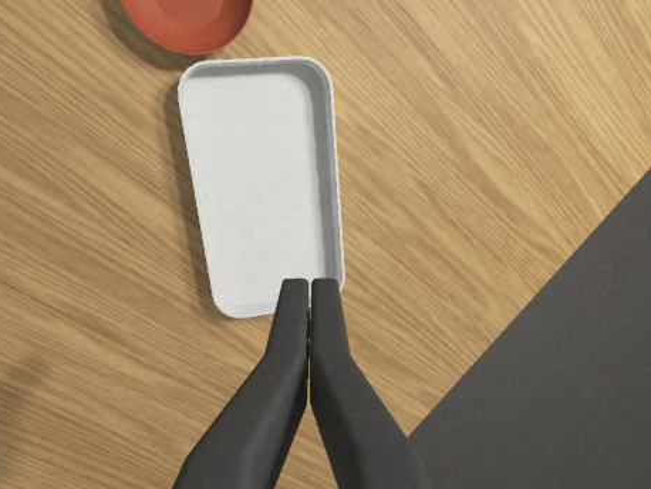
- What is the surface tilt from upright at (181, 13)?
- 90°.
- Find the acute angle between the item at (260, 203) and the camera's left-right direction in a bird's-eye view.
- 86°.
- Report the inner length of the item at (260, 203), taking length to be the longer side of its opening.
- 0.241 m.
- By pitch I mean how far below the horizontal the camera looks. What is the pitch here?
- 69°.
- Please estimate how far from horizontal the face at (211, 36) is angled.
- 35°.
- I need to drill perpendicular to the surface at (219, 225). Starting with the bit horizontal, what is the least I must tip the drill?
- 90°.
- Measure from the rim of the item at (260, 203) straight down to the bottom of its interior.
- 0.025 m.
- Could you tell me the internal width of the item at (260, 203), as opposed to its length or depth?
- 0.134 m.
